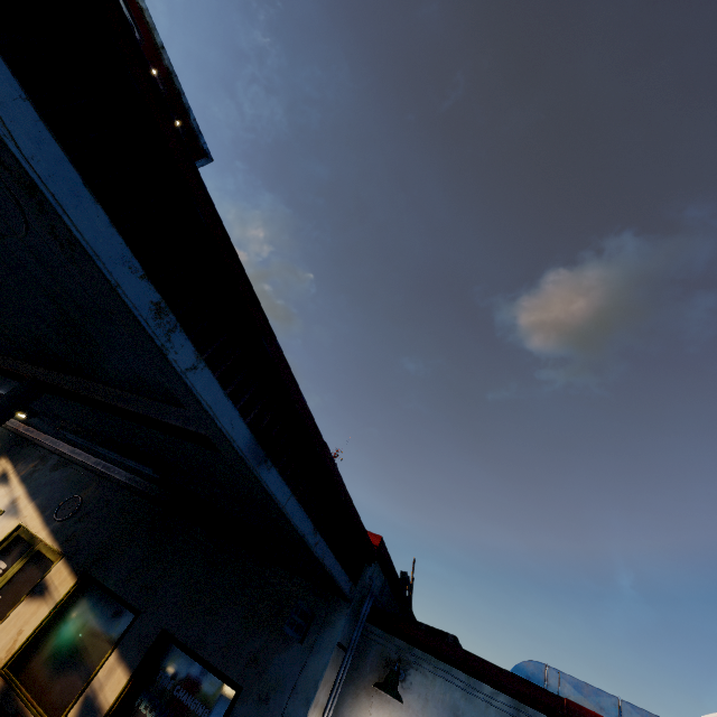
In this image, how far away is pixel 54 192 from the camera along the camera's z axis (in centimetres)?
163

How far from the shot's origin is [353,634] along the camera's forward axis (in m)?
5.38

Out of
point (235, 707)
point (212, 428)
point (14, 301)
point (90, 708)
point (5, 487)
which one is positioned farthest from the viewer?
point (5, 487)

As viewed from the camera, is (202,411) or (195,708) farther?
(195,708)

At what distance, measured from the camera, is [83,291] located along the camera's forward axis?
9.15ft

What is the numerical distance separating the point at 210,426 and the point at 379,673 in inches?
207

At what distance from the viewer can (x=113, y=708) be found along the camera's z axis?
5.10 meters

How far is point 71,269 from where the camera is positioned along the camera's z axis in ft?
8.61

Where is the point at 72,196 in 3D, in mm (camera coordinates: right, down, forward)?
(-1348, -762, 1688)

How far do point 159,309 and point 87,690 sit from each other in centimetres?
675

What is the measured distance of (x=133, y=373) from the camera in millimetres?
3553

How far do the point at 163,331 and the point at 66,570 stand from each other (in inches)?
303

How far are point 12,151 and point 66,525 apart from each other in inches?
354

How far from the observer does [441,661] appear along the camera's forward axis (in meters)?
5.38

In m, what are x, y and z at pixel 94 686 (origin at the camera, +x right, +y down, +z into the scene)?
(-3.94, 4.89, 5.35)

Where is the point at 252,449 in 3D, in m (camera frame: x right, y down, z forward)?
(-0.89, 0.77, 3.02)

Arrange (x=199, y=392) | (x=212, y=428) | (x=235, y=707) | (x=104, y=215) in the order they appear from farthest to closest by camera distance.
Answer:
1. (x=235, y=707)
2. (x=212, y=428)
3. (x=199, y=392)
4. (x=104, y=215)

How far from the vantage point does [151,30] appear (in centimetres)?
375

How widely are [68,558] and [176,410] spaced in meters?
6.23

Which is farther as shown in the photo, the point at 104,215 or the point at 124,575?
the point at 124,575

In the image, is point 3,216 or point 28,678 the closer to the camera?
point 3,216

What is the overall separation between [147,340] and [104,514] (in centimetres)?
770

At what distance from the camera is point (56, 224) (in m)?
1.71
